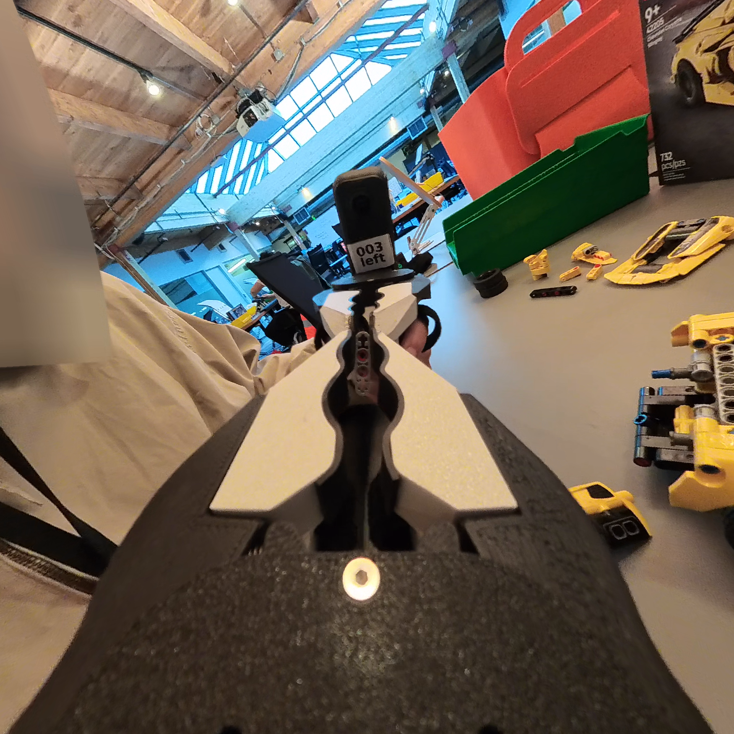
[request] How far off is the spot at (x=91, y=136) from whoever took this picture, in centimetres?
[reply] Around 350.3 cm.
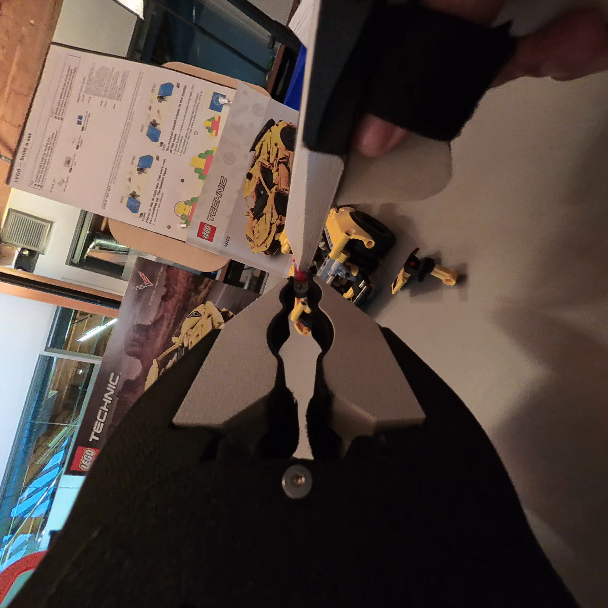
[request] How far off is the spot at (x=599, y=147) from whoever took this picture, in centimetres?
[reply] Around 11.5 cm.
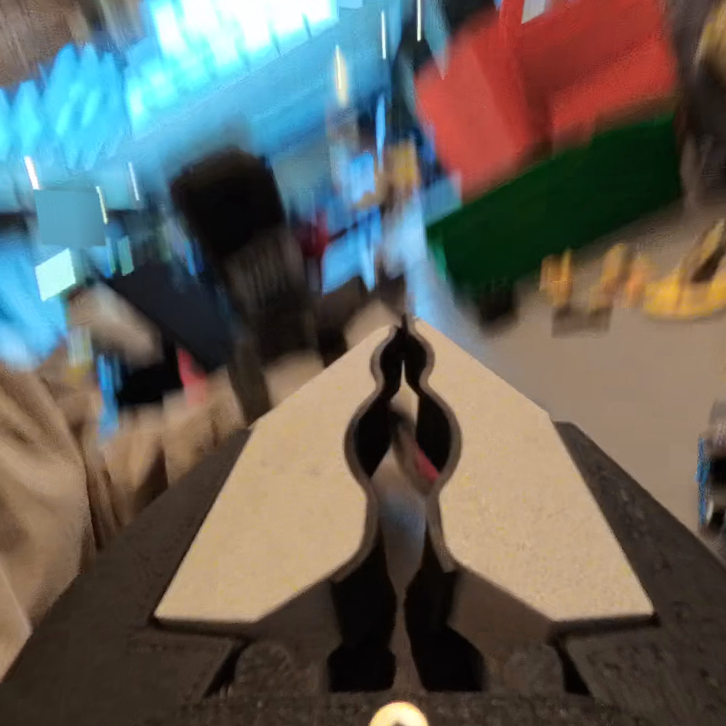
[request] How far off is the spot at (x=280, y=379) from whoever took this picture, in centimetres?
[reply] Around 24.0 cm.
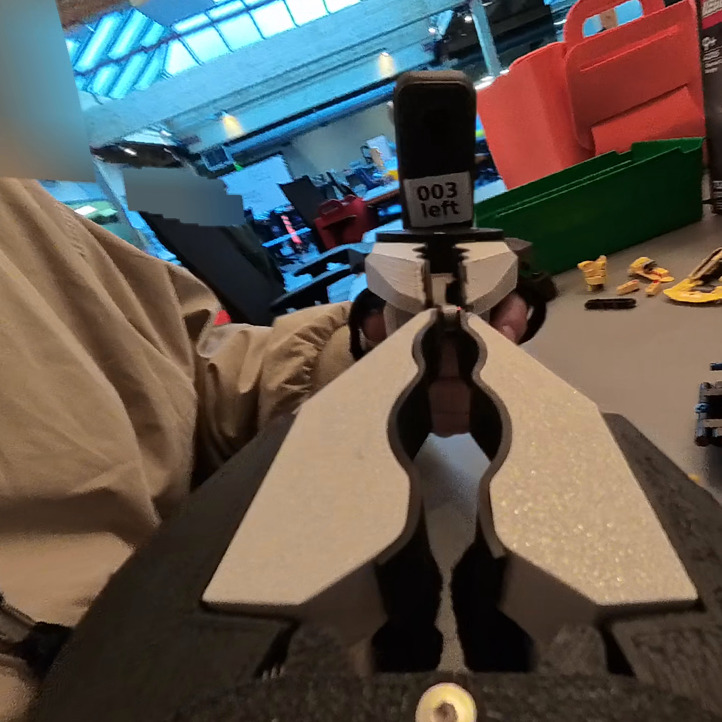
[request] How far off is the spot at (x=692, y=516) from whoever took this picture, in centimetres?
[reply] Around 6.7 cm.
